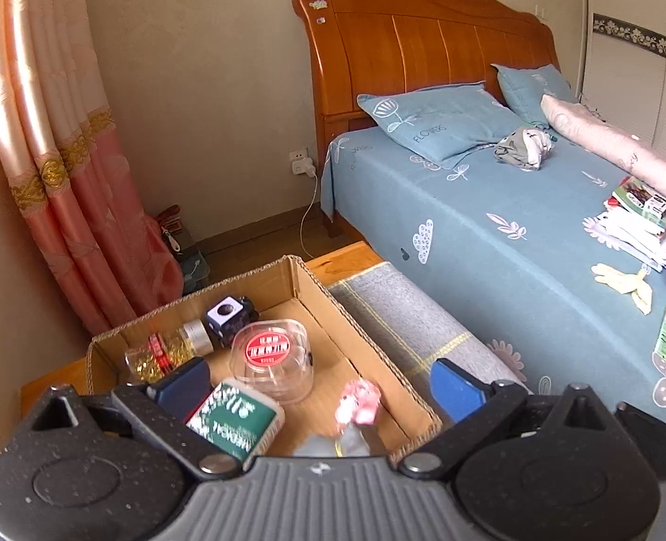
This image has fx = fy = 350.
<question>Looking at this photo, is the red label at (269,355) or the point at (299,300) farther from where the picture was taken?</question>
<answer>point at (299,300)</answer>
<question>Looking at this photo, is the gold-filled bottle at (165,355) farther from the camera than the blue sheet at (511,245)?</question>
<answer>no</answer>
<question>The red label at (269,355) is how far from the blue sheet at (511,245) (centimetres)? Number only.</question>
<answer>60.0</answer>
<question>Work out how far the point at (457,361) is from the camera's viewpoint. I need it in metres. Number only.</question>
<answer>0.354</answer>
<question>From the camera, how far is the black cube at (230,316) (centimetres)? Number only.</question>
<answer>33.2</answer>
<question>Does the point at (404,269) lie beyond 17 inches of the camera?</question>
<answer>yes</answer>
